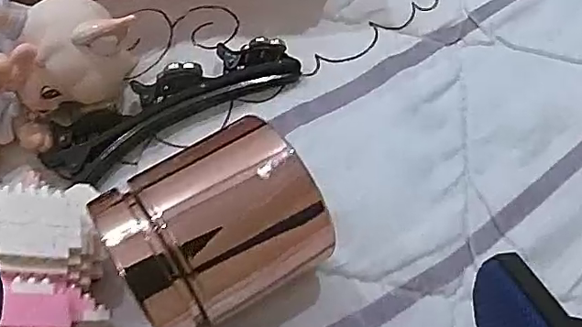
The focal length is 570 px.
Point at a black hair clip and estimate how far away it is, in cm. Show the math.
Location: (94, 142)
Opposite edges: (46, 167), (284, 45)
Apparent size = √((284 − 46)² + (167 − 45)²) = 267 px
True size ≈ 9.2 cm
Depth = focal length × true size ÷ apparent size = 570 × 9.2 ÷ 267 = 19.6 cm
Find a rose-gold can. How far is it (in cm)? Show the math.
Location: (222, 221)
Opposite edges: (125, 278), (308, 172)
Apparent size = √((308 − 125)² + (278 − 172)²) = 211 px
True size ≈ 5.1 cm
Depth = focal length × true size ÷ apparent size = 570 × 5.1 ÷ 211 = 13.8 cm
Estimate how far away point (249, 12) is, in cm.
21.7
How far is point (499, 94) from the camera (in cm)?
18.9
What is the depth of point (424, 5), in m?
0.214
